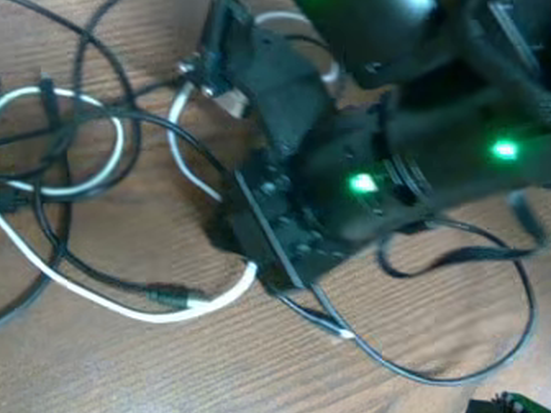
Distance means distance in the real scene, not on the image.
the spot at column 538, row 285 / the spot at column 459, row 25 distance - 32.0 centimeters.
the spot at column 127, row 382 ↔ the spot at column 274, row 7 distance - 29.9 centimeters.
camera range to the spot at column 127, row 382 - 29.5 centimeters.
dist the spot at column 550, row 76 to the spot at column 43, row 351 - 26.9 centimeters.
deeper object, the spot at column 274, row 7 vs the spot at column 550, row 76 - The spot at column 274, row 7.
